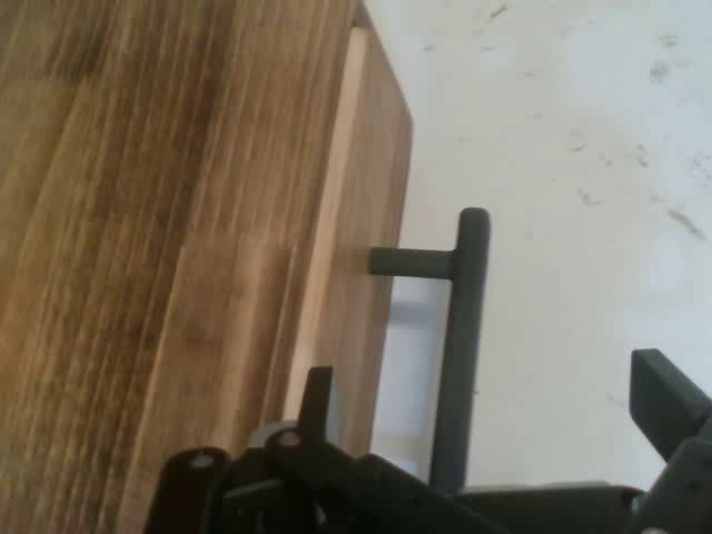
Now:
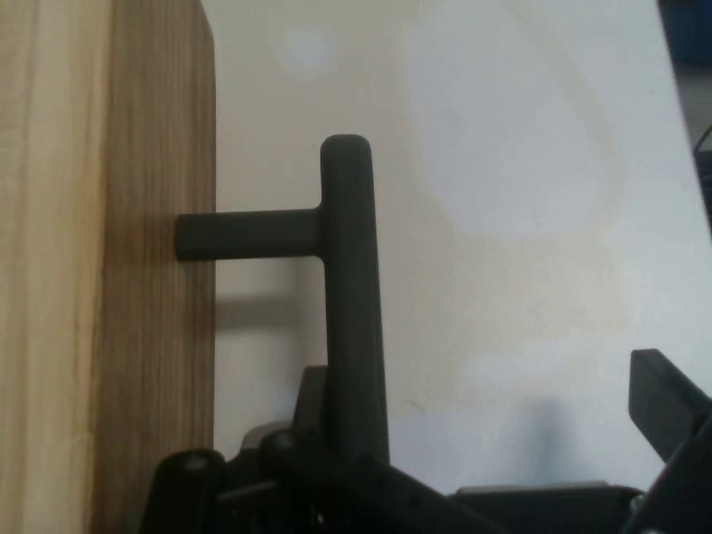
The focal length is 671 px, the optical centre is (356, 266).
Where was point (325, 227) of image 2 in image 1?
moved
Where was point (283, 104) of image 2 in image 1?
out of view
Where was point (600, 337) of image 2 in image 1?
out of view
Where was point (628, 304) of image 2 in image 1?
out of view
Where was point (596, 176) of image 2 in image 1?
out of view
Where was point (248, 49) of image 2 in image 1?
out of view
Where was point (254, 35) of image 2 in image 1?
out of view
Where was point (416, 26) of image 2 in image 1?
out of view
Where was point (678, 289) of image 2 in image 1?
out of view
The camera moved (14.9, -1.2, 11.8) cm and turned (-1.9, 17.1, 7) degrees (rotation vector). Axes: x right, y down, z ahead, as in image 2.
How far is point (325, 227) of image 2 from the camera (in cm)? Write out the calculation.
In image 1: it moved, so can't triangulate
Estimated depth ≈ 17.2 cm
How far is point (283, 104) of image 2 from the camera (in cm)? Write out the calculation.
In image 1: out of view, so can't triangulate
Estimated depth ≈ 26.9 cm
